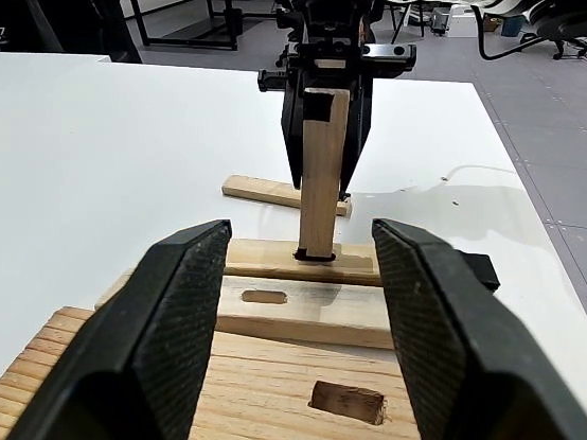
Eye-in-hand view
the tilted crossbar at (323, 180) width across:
23mm.
